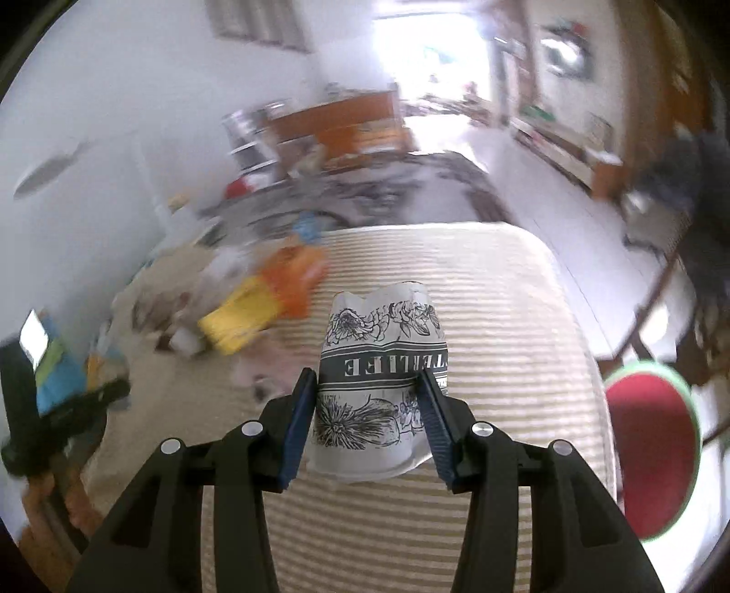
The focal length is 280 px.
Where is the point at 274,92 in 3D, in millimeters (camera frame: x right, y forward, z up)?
(-614, 1408, 1465)

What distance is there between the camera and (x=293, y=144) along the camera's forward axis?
0.706m

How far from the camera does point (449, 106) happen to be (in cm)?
379.6

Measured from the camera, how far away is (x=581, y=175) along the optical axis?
169.1 cm

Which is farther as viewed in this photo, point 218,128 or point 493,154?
point 493,154

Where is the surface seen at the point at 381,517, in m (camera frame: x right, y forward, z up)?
(0.011, 0.156, -0.146)

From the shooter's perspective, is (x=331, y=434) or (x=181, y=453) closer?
(x=181, y=453)

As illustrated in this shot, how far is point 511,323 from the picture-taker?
0.245m

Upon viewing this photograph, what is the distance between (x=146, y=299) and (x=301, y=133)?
622 millimetres

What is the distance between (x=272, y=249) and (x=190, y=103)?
1.000 m

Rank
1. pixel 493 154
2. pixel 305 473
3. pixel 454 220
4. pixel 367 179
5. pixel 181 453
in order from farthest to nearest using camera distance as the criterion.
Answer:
pixel 493 154, pixel 367 179, pixel 454 220, pixel 305 473, pixel 181 453

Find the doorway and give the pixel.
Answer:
[429, 55]

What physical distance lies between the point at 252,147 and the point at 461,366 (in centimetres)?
122.4

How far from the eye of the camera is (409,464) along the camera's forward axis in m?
0.108

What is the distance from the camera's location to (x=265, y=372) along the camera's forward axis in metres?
0.270

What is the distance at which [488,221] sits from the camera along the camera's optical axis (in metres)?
0.370

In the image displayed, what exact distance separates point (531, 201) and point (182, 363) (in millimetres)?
2281

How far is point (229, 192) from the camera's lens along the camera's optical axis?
100.1 cm
